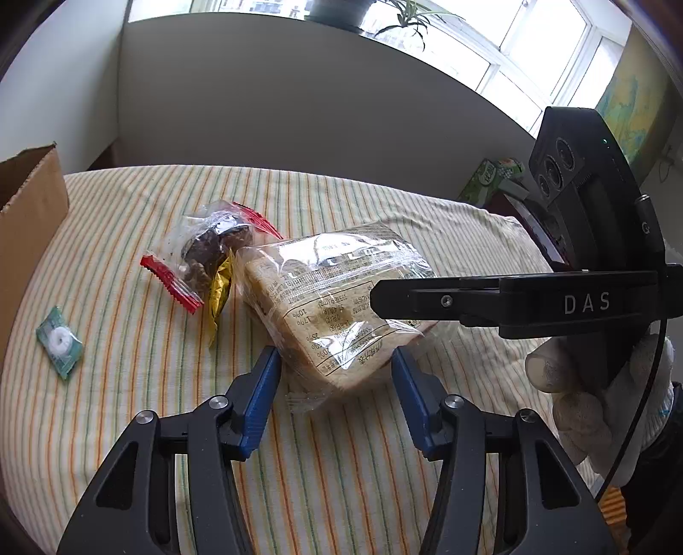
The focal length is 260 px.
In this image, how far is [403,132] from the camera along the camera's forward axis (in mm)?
621

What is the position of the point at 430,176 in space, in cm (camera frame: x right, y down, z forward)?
(30.2, -34.6, 76.4)

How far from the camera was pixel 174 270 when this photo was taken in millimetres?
128

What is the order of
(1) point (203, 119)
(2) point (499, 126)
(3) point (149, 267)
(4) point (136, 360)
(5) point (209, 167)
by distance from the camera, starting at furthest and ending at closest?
(2) point (499, 126), (1) point (203, 119), (5) point (209, 167), (3) point (149, 267), (4) point (136, 360)

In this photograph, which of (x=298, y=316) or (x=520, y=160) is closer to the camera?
(x=298, y=316)

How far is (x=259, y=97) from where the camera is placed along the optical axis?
18.68 inches

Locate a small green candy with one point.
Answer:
(60, 342)

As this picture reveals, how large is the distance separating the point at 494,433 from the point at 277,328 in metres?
0.09

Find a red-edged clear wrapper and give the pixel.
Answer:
[205, 255]

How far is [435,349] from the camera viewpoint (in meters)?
0.17

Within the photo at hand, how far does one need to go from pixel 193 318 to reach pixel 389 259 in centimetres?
11.6

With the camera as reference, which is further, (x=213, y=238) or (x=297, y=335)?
(x=213, y=238)

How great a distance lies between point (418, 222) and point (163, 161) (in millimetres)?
655

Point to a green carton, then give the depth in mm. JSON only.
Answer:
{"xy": [491, 179], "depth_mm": 713}

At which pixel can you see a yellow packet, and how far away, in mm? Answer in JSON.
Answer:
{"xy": [220, 290], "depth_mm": 125}

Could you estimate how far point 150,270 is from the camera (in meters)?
0.13

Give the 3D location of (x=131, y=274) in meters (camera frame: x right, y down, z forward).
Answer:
(-0.129, -0.006, 0.128)

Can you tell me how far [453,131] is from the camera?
2.072 ft

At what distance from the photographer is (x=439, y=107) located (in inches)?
22.24

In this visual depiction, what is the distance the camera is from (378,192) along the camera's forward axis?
0.886ft

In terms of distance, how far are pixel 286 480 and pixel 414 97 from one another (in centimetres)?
76.0

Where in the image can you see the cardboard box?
(26, 221)
